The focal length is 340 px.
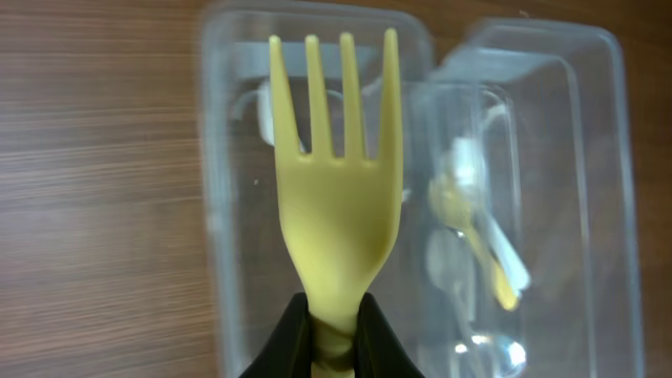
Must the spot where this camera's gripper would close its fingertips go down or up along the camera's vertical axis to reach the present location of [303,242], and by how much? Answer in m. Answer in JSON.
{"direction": "up", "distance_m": 0.021}

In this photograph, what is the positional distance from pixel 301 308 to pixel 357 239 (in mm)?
21

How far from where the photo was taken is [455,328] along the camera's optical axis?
0.32 m

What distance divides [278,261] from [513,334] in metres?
0.25

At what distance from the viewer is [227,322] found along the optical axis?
262 mm

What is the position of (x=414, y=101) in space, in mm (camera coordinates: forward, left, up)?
(312, -71, 81)

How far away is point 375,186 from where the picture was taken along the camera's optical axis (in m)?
0.08

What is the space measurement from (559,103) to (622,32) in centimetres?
13.2

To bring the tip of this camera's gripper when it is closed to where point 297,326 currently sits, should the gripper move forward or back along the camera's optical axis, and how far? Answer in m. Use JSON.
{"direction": "back", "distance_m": 0.023}

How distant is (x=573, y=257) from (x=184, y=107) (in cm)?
40.7

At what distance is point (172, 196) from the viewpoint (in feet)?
0.83

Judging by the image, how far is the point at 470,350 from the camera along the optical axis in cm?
32.2

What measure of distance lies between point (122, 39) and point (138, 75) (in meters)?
0.03

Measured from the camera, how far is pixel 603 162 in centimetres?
37.8

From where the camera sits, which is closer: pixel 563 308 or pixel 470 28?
pixel 470 28

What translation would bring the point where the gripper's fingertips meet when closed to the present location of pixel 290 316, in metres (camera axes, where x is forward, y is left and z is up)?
(-0.018, 0.010, 0.005)

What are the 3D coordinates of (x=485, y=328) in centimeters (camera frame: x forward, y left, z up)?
(32.7, -14.4, -13.4)

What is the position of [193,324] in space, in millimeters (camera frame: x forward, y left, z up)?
(256, 108, -102)

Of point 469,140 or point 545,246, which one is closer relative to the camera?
point 469,140

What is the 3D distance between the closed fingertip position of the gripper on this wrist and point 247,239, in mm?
186

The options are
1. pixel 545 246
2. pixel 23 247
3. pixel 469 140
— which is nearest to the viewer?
pixel 23 247

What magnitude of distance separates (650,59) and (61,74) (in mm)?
596

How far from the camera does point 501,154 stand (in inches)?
13.30

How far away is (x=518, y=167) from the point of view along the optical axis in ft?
1.13

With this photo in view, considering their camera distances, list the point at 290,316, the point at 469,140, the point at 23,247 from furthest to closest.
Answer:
the point at 469,140
the point at 23,247
the point at 290,316

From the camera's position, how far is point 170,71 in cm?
25.6

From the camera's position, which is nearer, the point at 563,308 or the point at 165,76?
the point at 165,76
